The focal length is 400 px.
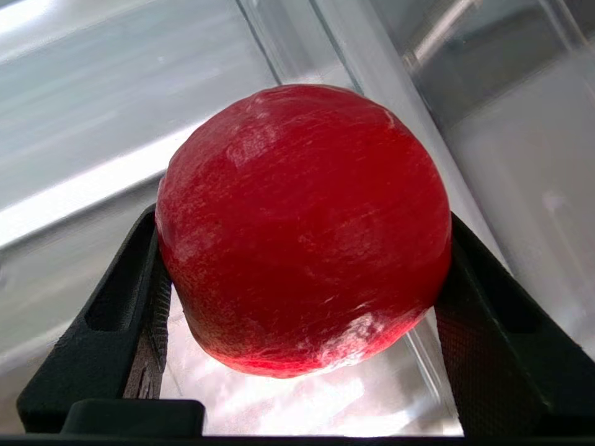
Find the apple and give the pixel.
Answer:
(302,229)

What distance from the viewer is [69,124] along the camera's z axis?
0.228m

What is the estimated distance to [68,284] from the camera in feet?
0.878

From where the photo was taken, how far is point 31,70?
217 millimetres

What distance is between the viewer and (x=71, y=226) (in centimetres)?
27.0

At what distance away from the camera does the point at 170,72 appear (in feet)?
0.790

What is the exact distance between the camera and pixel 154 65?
0.776ft

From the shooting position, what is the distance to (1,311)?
0.258 m

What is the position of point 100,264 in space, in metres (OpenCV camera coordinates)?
(-0.139, 0.029, 0.272)

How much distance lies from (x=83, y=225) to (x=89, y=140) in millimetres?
69

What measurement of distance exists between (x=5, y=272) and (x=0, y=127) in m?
0.103

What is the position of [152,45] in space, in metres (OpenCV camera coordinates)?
(-0.087, -0.106, 0.234)

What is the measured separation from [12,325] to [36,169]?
4.54 inches

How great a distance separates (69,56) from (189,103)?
73 mm

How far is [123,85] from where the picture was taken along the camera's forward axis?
9.20 inches
